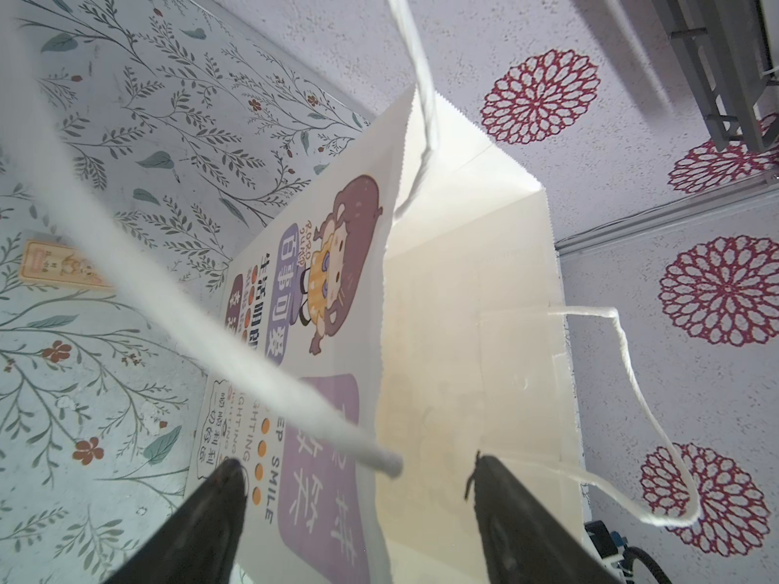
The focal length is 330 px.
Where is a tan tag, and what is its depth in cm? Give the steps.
Location: (55, 267)
Endpoints: (65, 285), (70, 247)
Apparent span = √((70 - 65)² + (285 - 247)²) = 38 px
Real span ≈ 2.9 cm
Distance from the camera = focal length × real span / apparent span = 330 × 2.9 / 38 = 25.2 cm
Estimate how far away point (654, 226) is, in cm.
74.5
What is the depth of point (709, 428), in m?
0.632
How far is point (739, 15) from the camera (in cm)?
31.4
